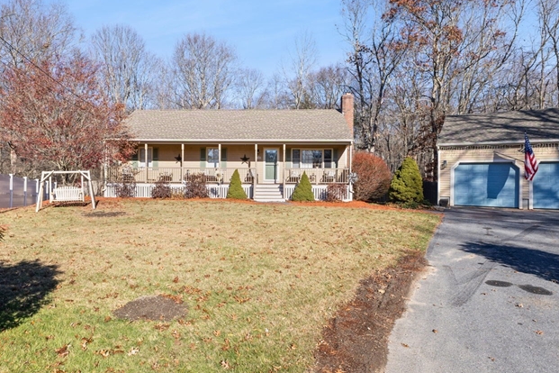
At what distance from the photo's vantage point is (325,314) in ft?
19.5

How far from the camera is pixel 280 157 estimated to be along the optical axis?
2418 centimetres

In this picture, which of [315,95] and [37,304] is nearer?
[37,304]

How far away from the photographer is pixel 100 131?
18303mm

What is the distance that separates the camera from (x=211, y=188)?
21171 mm

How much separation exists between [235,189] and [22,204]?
912cm

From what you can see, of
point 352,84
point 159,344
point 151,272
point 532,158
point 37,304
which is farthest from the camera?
point 352,84

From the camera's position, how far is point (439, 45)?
98.0 ft

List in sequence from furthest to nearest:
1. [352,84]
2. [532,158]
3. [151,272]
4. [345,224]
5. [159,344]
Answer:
[352,84]
[532,158]
[345,224]
[151,272]
[159,344]

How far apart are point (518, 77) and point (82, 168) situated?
33.5m

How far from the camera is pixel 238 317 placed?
562cm

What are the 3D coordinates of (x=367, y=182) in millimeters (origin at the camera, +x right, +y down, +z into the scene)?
(4518, -220, 22249)

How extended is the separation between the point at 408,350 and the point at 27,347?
13.7 feet

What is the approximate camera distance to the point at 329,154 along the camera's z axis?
24236 mm

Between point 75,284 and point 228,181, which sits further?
point 228,181

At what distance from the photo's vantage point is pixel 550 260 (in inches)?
370

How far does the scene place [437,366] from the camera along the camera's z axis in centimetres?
463

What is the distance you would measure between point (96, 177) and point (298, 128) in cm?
1130

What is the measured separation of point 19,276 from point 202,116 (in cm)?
1994

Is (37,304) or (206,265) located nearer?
(37,304)

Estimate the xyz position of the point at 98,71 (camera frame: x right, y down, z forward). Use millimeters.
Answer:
(-8472, -5364, 19391)

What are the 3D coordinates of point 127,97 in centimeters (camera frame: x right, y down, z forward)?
(-1470, -855, 4014)

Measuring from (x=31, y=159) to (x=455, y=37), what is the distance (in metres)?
26.8
